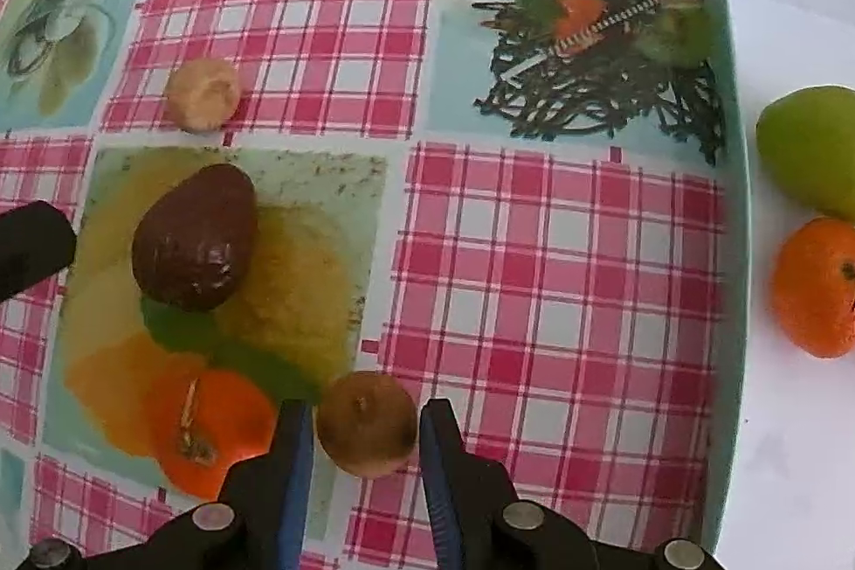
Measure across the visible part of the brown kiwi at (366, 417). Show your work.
True span: about 2.6 cm
Edge pixels: (366, 371), (366, 477)
Apparent span = 477 - 371 = 106 px
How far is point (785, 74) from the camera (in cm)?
12.8
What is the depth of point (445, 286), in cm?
14.8
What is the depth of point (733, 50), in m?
0.108
